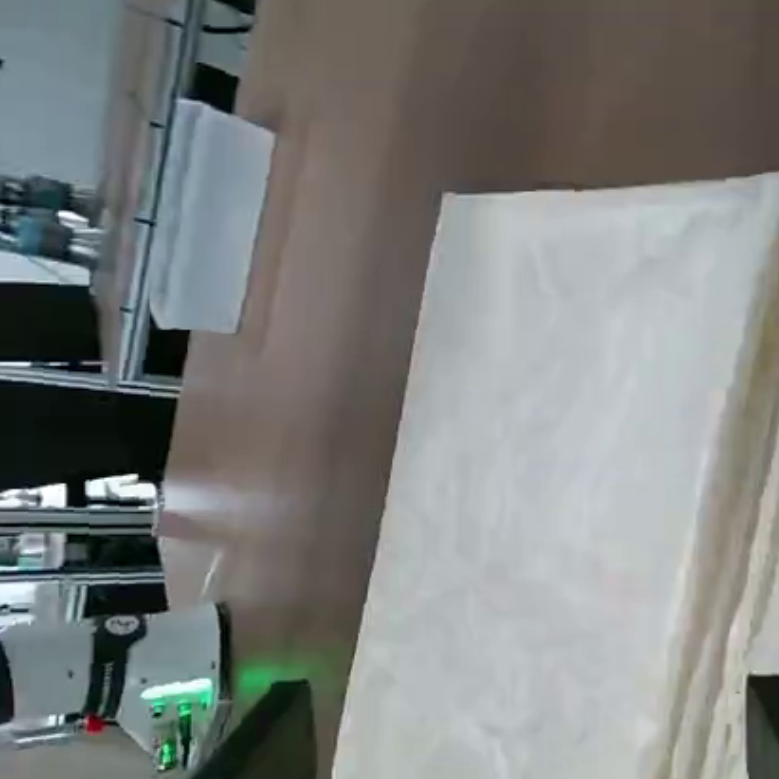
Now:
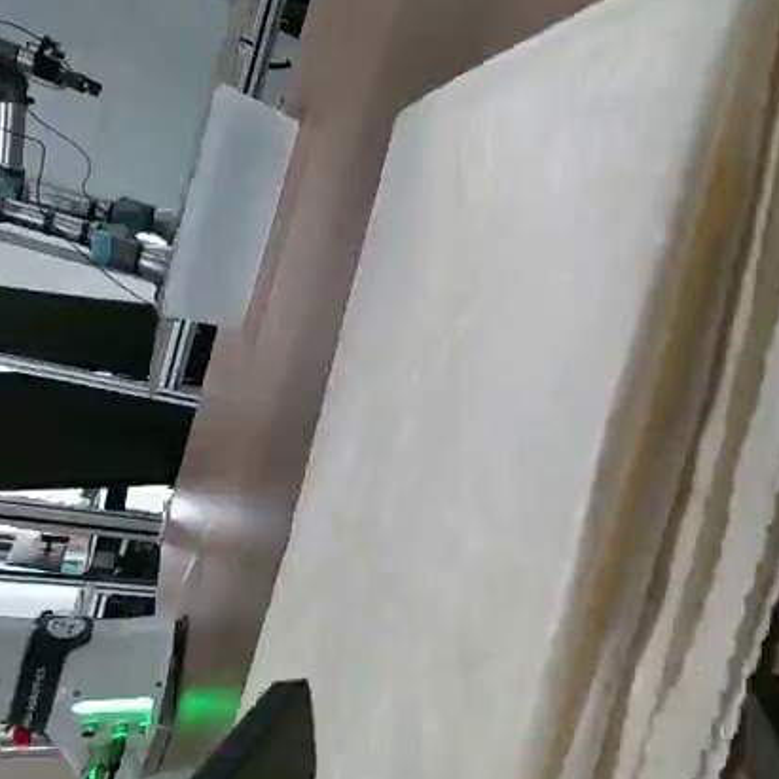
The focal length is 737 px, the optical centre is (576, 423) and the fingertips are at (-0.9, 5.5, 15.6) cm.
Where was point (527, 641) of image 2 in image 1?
[651, 619]
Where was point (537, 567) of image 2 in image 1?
[651, 572]
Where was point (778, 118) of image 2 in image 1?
out of view
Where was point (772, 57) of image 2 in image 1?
out of view
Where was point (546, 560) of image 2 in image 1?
[658, 567]
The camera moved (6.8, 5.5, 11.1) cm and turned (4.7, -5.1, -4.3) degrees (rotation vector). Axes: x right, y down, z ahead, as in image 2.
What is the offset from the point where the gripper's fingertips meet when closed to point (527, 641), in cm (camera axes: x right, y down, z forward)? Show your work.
In image 1: (651, 619)
Lens distortion: small
With the camera's turn undone = (651, 619) rotated by (-4.7, 5.1, 4.3) degrees = (703, 696)
Shift in x = 703 - 527 = 176 px
Pixels from centre = 703 - 576 = 127 px
Depth = (focal length * move right - pixels from centre * move ahead) / shift = (737 * 6.8 - 127 * 11.1) / 176 = (5011.6 - 1409.7) / 176 = 3601.9 / 176 = 20.5 cm
Right of the camera = (x - centre x) * depth / focal length = (527 - 576) * 20.5 / 737 = -1.4 cm
Down from the camera = (y - centre y) * depth / focal length = (641 - 423) * 20.5 / 737 = 6.1 cm
Offset = (right, down, depth) - fingertips = (-1.4, 6.1, 20.5) - (-0.9, 5.5, 15.6) = (-0.5, 0.6, 4.9) cm
Between the fingers? no
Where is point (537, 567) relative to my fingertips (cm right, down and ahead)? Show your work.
In image 1: (651, 572)
Lens distortion: small
With the camera's turn undone = (651, 572) rotated by (-4.7, 5.1, 4.3) degrees = (706, 646)
Shift in x = 706 - 537 = 169 px
Pixels from centre = 706 - 576 = 130 px
Depth = (focal length * move right - pixels from centre * move ahead) / shift = (737 * 6.8 - 130 * 11.1) / 169 = (5011.6 - 1443) / 169 = 3568.6 / 169 = 21.1 cm
Right of the camera = (x - centre x) * depth / focal length = (537 - 576) * 21.1 / 737 = -1.1 cm
Down from the camera = (y - centre y) * depth / focal length = (567 - 423) * 21.1 / 737 = 4.1 cm
Offset = (right, down, depth) - fingertips = (-1.1, 4.1, 21.1) - (-0.9, 5.5, 15.6) = (-0.2, -1.4, 5.5) cm
Between the fingers? no
